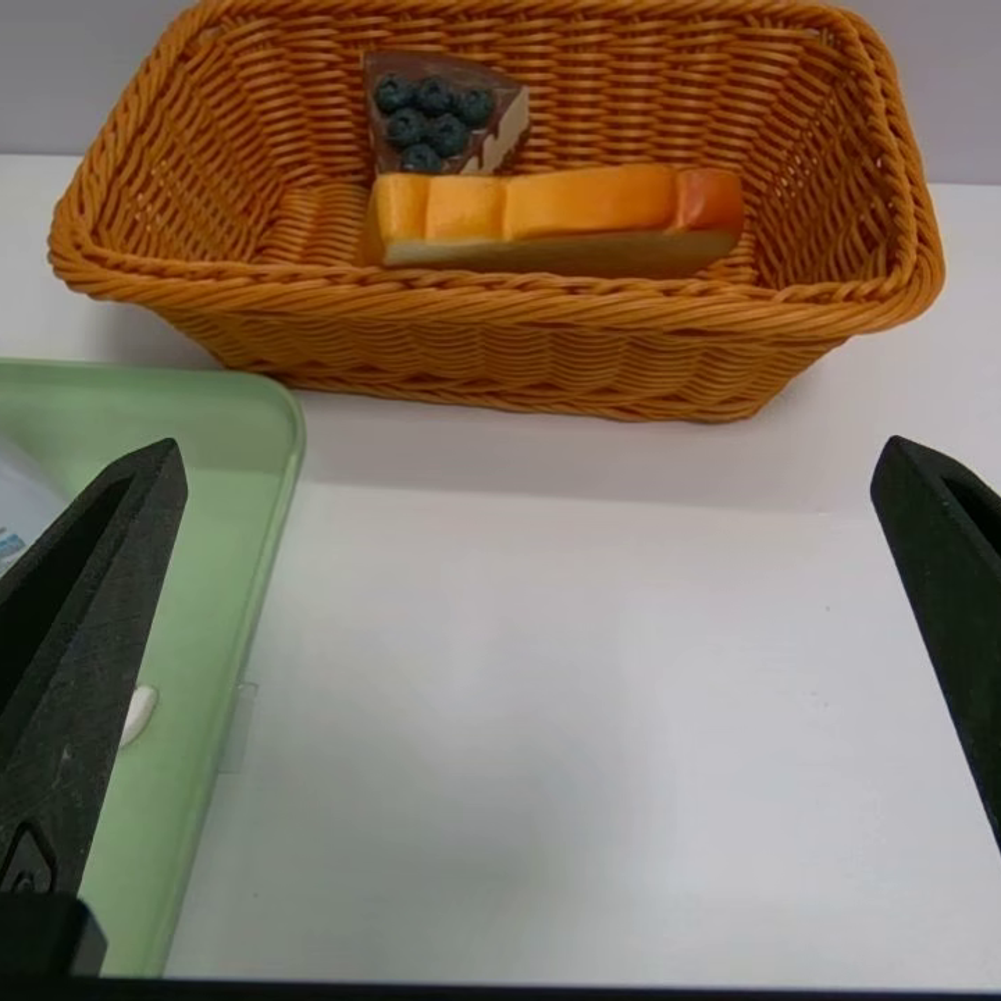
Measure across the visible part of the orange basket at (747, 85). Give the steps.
Real span ≈ 29.6 cm
Opposite edges: (56, 210), (932, 210)
Apparent span = 932 - 56 = 876 px
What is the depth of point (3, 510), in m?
0.276
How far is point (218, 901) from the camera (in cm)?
26.0
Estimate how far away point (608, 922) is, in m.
0.252
